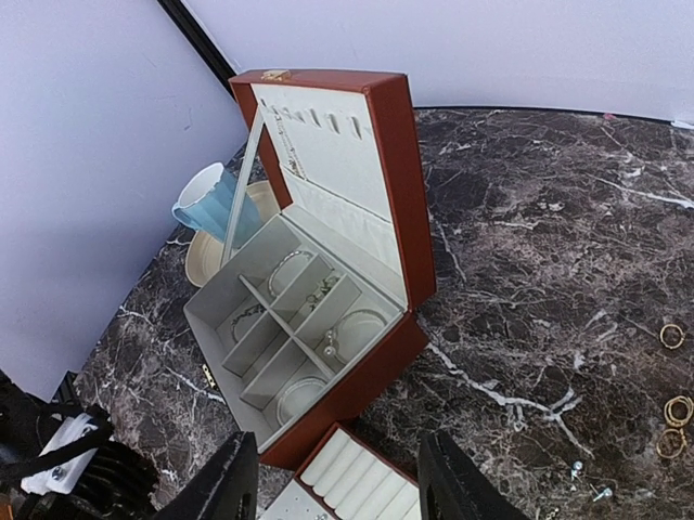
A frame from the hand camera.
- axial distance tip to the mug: 14.7 in.
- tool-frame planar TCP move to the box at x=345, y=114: 0.2 in right, 2.9 in up.
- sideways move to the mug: 6.9 in left.
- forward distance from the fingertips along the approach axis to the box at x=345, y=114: 7.7 in.
